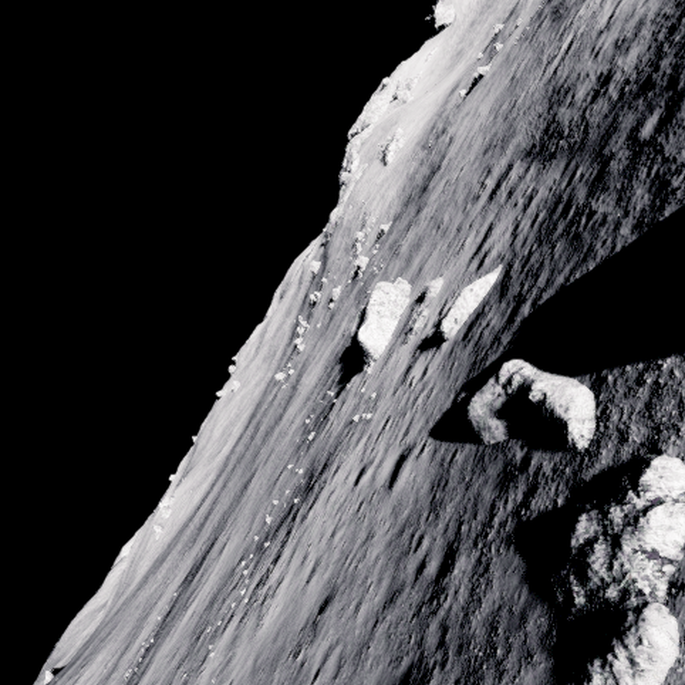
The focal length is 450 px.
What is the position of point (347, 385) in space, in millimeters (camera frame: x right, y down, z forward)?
(425, 2883, 28901)

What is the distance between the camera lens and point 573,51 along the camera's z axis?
26.8 m

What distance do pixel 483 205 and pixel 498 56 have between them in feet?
162

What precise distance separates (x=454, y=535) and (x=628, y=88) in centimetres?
1558

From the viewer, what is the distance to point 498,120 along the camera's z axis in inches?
1401

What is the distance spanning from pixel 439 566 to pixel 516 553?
2384 millimetres

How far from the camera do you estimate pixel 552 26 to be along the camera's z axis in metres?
37.2

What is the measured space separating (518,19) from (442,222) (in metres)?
51.4

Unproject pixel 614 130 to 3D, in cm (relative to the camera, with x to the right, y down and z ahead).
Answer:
(847, -650, 1421)

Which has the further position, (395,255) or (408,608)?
(395,255)

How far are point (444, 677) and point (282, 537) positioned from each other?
15739 millimetres

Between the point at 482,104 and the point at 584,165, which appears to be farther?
the point at 482,104

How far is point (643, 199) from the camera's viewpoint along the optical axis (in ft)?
32.9

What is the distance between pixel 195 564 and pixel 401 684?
131 ft

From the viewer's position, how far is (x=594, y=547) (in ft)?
17.7

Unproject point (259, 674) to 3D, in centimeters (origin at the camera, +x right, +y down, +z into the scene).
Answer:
(-269, 1093, 1421)

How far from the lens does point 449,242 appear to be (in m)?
27.8

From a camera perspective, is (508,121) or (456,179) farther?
(456,179)

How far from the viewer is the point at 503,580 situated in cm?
694

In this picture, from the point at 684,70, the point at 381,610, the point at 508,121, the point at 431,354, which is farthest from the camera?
the point at 508,121

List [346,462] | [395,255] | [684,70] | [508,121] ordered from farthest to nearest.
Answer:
[395,255]
[508,121]
[346,462]
[684,70]

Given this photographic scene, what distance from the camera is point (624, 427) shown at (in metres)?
6.49

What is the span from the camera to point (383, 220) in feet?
242
